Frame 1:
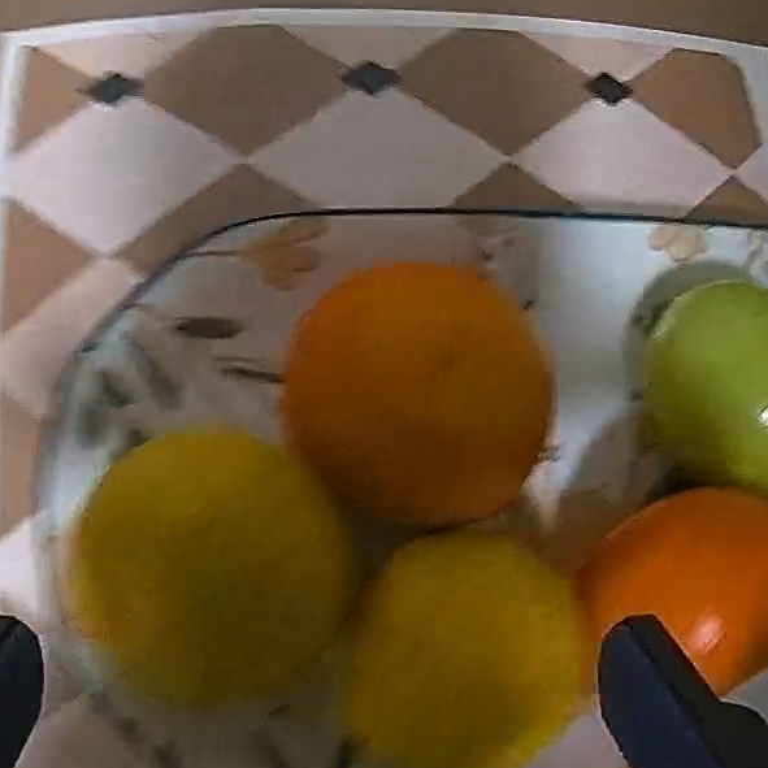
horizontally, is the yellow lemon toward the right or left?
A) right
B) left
B) left
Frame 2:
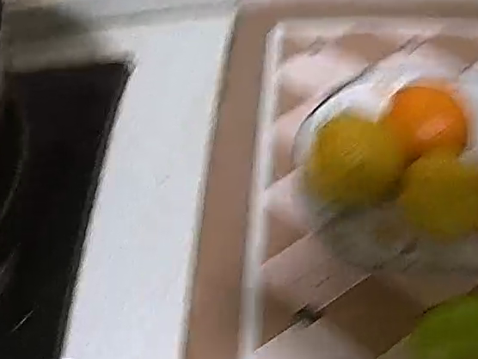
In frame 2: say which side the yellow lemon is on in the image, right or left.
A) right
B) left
A) right
